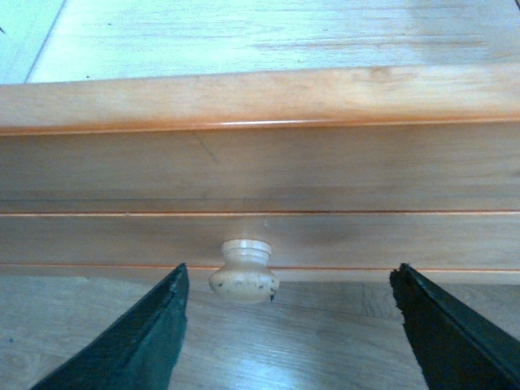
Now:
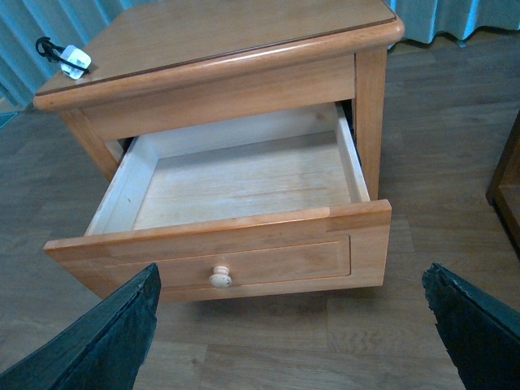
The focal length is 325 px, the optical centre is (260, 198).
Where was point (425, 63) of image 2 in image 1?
out of view
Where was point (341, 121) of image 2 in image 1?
out of view
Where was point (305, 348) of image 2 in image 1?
[328, 308]
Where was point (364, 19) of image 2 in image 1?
out of view
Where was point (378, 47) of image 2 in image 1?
out of view
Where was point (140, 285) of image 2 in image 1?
on the gripper
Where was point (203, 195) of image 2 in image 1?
[185, 37]
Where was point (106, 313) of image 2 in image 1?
on the gripper
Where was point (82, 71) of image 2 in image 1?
out of view
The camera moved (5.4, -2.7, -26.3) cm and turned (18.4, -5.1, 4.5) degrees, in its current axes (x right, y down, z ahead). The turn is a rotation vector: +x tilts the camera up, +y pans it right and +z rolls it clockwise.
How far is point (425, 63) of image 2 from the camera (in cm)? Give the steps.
Same point in image 1: out of view, so can't triangulate
Depth by eye ≈ 121.9 cm
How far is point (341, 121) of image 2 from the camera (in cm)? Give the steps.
Same point in image 1: out of view, so can't triangulate
Depth by eye ≈ 45.6 cm
